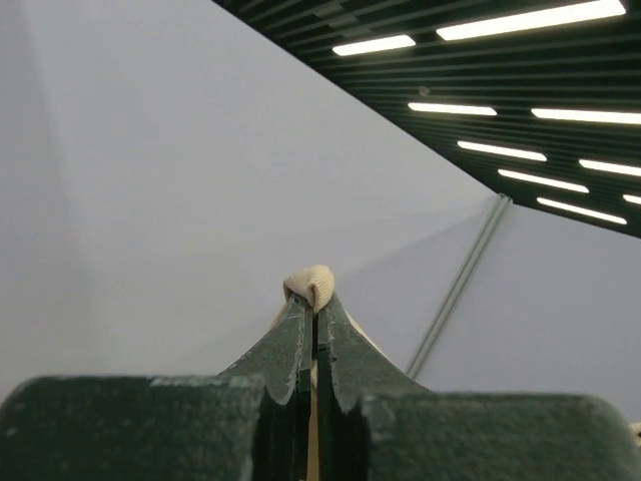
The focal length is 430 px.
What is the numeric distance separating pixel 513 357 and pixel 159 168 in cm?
94.0

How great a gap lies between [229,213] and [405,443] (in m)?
0.874

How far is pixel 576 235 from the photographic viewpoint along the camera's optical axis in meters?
1.075

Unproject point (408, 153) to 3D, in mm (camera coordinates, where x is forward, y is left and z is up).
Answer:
(1032, -208, 206)

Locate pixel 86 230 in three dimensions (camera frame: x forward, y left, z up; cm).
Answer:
(77.1, 42.0, 1.7)

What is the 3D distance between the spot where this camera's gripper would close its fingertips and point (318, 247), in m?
0.847

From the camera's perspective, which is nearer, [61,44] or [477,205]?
[61,44]

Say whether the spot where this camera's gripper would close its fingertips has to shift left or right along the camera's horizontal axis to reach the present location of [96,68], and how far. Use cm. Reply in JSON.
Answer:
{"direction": "left", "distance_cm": 36.7}

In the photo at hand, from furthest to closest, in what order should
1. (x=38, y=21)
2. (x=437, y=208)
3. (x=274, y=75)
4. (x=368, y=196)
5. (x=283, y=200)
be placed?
1. (x=437, y=208)
2. (x=368, y=196)
3. (x=283, y=200)
4. (x=274, y=75)
5. (x=38, y=21)

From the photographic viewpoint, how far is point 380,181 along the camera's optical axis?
101.9 centimetres

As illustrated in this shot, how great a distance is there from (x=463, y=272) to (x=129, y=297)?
2.851ft

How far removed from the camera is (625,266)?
3.246 ft

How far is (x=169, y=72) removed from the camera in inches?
29.87

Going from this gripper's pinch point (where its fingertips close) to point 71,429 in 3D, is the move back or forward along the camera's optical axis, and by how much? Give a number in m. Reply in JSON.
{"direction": "back", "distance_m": 0.118}

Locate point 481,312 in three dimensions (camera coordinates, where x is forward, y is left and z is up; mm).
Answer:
(1181, -439, -196)

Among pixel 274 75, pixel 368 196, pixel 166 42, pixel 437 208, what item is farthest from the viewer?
pixel 437 208

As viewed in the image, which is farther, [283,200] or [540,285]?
[540,285]

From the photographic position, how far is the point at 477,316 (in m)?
1.187

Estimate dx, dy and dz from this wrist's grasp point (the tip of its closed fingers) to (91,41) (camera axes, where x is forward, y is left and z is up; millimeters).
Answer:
(546, 369, 340)

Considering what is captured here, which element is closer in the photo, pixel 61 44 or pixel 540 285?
pixel 61 44

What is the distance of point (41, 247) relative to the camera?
0.747 meters

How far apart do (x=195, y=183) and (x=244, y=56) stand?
0.255 metres

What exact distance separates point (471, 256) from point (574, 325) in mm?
312

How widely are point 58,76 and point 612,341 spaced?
3.988 ft

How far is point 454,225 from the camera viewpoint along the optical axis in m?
1.167

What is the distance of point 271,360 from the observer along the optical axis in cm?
8.4

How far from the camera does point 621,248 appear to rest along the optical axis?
1.005 metres
